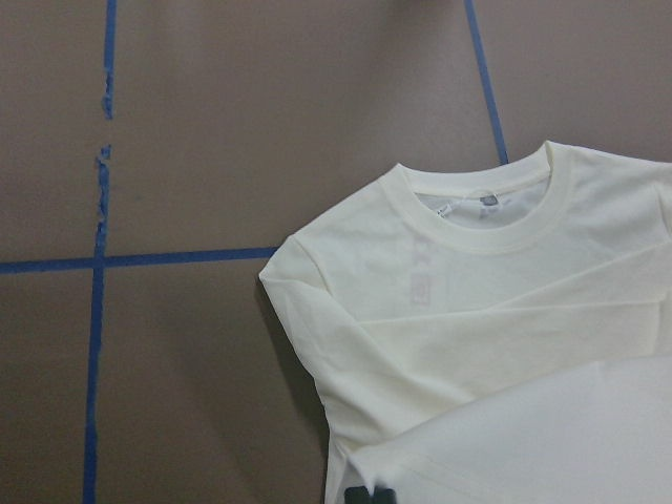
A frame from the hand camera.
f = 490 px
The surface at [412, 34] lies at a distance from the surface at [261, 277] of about 32.4 cm.
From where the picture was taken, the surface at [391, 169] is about 49.1 cm away.
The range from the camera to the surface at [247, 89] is 50.5 cm.
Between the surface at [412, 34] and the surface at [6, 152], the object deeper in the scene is the surface at [412, 34].
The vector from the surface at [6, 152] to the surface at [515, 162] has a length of 49.9 cm.
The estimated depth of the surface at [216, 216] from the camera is 46.1 cm.
